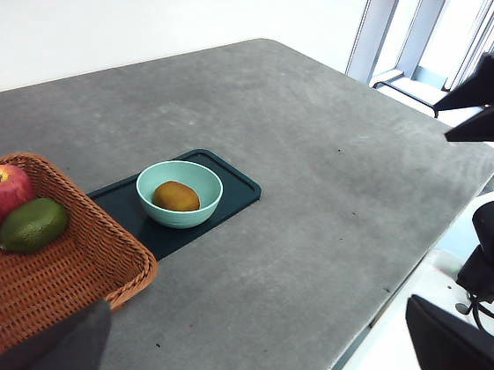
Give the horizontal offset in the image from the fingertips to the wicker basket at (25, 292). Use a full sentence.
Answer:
The lateral offset of the wicker basket at (25, 292) from the gripper fingertips is 26.7 cm left.
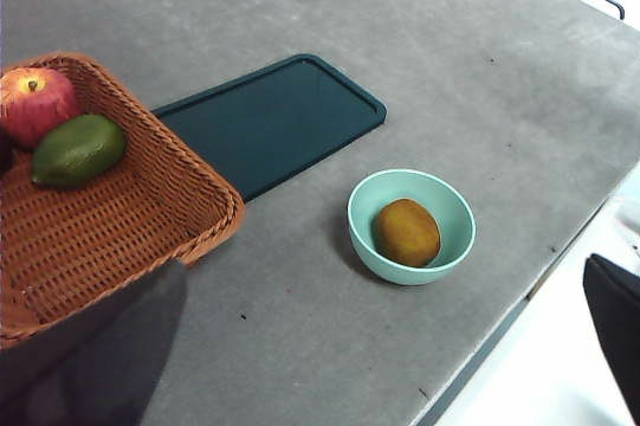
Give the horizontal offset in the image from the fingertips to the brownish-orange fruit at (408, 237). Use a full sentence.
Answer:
The lateral offset of the brownish-orange fruit at (408, 237) from the gripper fingertips is 1.8 cm right.
